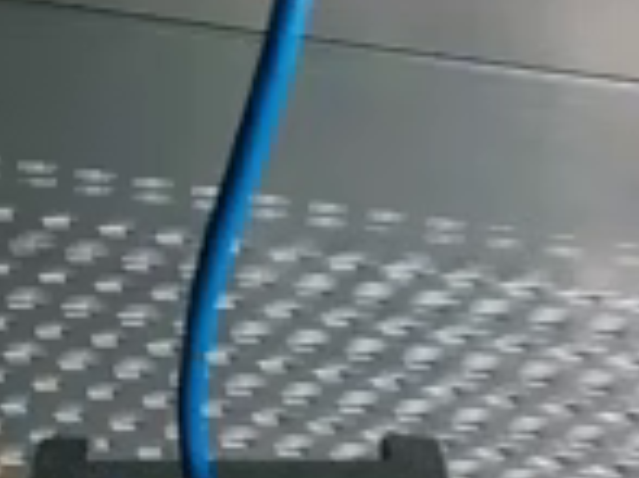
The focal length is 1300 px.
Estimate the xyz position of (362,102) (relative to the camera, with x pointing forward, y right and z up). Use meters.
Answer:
(0.438, 0.014, 0.045)

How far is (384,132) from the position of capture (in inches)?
17.34

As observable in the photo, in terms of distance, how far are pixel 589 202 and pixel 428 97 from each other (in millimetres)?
64

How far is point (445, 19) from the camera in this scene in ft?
1.419

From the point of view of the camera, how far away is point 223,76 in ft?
1.434

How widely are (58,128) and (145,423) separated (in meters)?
0.109

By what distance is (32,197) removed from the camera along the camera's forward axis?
1.467 ft

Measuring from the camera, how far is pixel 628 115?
438 millimetres

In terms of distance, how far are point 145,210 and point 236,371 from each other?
0.066 meters

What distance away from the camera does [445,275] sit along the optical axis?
451 mm

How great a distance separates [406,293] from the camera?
45.2 centimetres

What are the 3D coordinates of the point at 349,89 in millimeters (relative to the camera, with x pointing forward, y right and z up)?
(437, 10, 49)

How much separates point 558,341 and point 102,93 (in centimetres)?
17.7

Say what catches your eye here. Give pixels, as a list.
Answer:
- cable (258, 141)

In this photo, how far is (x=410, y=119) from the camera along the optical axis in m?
0.439
